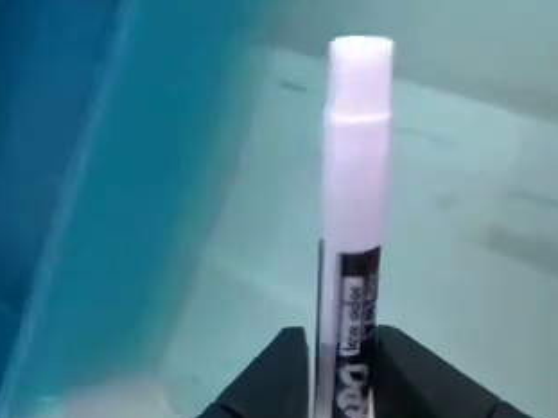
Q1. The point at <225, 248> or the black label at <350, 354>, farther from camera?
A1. The point at <225, 248>, by depth.

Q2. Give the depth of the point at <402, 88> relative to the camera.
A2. I'd estimate 199 millimeters.

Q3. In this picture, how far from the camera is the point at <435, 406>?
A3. The camera is 71 millimeters from the point at <435, 406>.

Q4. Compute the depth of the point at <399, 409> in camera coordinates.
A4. Its depth is about 82 millimeters.

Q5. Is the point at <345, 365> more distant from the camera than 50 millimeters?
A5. yes

